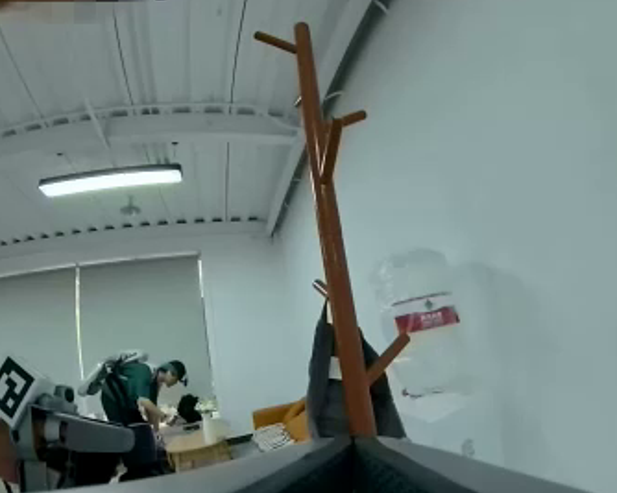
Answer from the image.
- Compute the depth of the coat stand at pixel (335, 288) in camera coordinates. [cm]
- I'd estimate 36.1 centimetres.
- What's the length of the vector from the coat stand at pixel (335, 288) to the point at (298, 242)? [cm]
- Around 267.0 centimetres.
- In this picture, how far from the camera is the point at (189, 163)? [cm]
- I'd estimate 268.3 centimetres.
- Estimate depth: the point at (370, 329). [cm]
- Maybe 152.0 centimetres.
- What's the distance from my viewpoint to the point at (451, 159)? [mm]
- Its depth is about 930 millimetres.
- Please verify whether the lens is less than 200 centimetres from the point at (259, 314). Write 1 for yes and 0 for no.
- 0
